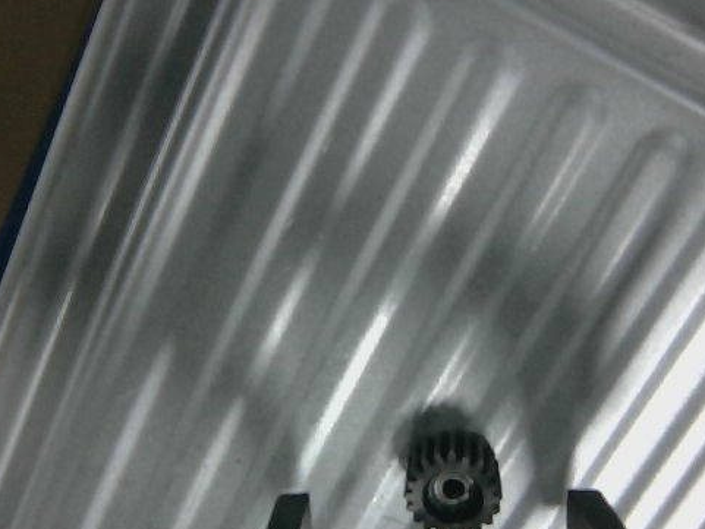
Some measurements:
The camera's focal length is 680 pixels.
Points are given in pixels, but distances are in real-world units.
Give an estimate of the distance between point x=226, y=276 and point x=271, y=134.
33mm.
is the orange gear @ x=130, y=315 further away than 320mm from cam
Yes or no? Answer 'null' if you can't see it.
null
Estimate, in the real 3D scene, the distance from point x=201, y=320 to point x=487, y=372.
66mm.
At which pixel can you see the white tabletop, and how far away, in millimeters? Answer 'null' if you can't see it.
null
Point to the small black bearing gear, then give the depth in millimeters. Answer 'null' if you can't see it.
x=453, y=487, 151mm
